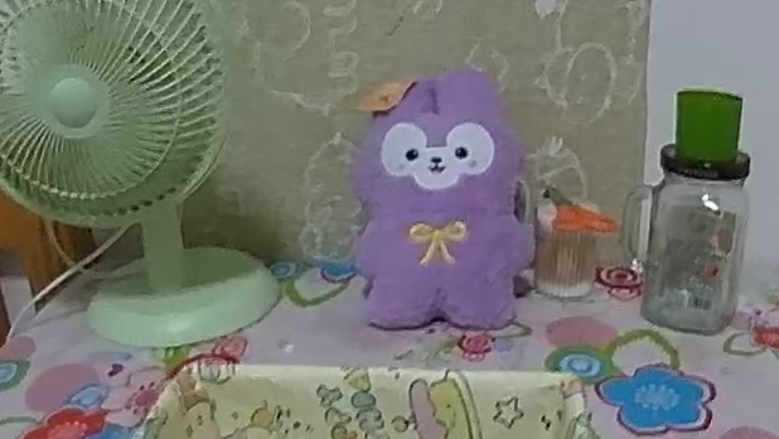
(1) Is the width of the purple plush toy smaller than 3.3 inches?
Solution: No
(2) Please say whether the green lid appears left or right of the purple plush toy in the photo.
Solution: right
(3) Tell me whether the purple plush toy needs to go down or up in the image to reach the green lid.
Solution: up
